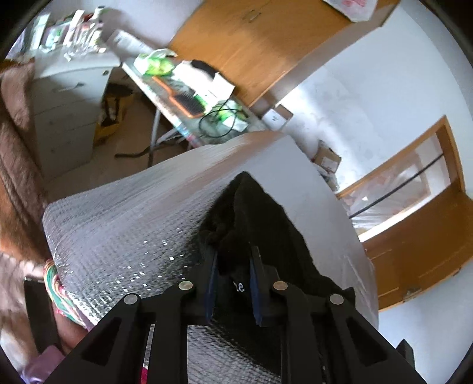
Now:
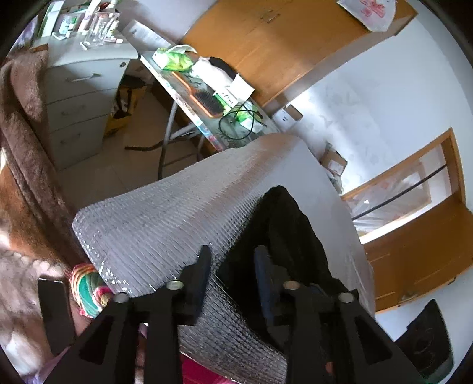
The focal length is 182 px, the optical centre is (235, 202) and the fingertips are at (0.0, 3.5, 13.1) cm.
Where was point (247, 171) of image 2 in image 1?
[216, 162]
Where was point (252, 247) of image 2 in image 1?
[217, 238]
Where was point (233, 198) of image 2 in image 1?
[194, 187]
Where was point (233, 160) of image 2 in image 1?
[205, 154]
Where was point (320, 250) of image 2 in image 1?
[301, 246]
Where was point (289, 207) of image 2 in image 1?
[253, 192]
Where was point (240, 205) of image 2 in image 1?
[200, 194]
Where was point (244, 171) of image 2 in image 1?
[213, 163]
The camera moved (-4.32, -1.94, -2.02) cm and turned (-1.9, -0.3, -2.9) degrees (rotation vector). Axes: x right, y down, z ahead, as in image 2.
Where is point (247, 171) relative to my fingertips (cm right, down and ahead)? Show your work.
Same point in image 1: (216, 162)
Lens distortion: small
Without the rotation = (216, 162) rotated by (1.9, 0.3, 2.9) degrees = (219, 155)
Parallax in x = 219 - 247 = -28 px
Pixels from centre = 219 - 235 = -16 px
Depth = (focal length * move right - pixels from centre * move ahead) / parallax = (182 * (-4.32) - (-16) * (-2.02)) / (-28) = (-786.24 - 32.32) / (-28) = -818.56 / (-28) = 29.2 cm
Right of the camera = (x - centre x) * depth / focal length = (247 - 235) * 29.2 / 182 = 1.9 cm
Down from the camera = (y - centre y) * depth / focal length = (171 - 202) * 29.2 / 182 = -5.0 cm
From the fingertips = (right, down, depth) - fingertips = (1.9, -5.0, 29.2) - (0.0, 3.5, 13.1) = (1.9, -8.5, 16.1) cm
Between the fingers? no
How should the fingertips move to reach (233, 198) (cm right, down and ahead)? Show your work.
Same point in image 1: (194, 187)
Lens distortion: small
Without the rotation = (194, 187) rotated by (1.9, 0.3, 2.9) degrees = (196, 179)
Parallax in x = 196 - 233 = -37 px
Pixels from centre = 196 - 235 = -39 px
Depth = (focal length * move right - pixels from centre * move ahead) / parallax = (182 * (-4.32) - (-39) * (-2.02)) / (-37) = (-786.24 - 78.78) / (-37) = -865.02 / (-37) = 23.4 cm
Right of the camera = (x - centre x) * depth / focal length = (233 - 235) * 23.4 / 182 = -0.3 cm
Down from the camera = (y - centre y) * depth / focal length = (198 - 202) * 23.4 / 182 = -0.5 cm
From the fingertips = (right, down, depth) - fingertips = (-0.3, -0.5, 23.4) - (0.0, 3.5, 13.1) = (-0.3, -4.0, 10.3) cm
Between the fingers? no
